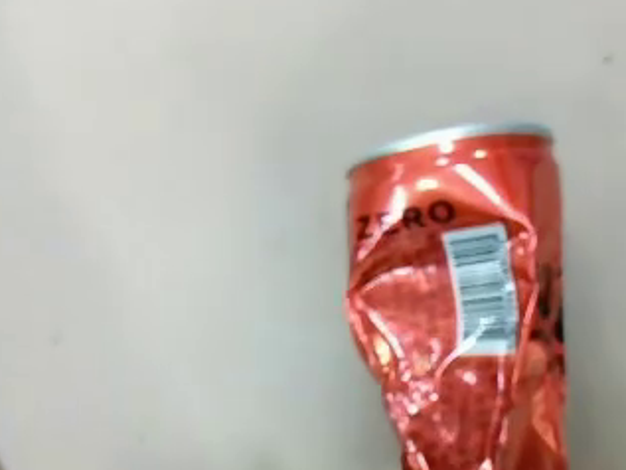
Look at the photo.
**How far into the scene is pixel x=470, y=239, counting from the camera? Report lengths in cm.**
14.7 cm

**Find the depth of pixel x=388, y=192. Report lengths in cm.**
15.5 cm

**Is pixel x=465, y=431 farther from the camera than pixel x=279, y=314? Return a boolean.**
false

